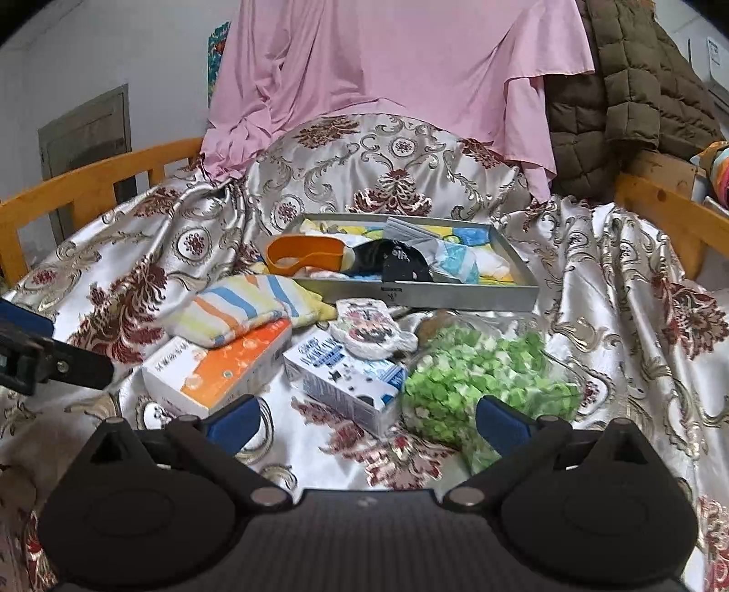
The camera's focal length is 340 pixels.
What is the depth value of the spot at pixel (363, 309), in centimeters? 34.6 centimeters
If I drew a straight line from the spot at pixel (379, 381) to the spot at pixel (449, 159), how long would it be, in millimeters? 548 millimeters
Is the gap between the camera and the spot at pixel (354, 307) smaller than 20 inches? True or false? True
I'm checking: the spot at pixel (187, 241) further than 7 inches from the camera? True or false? True
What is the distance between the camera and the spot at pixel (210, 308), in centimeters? 27.4 centimeters
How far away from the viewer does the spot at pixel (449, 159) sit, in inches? 24.9 inches
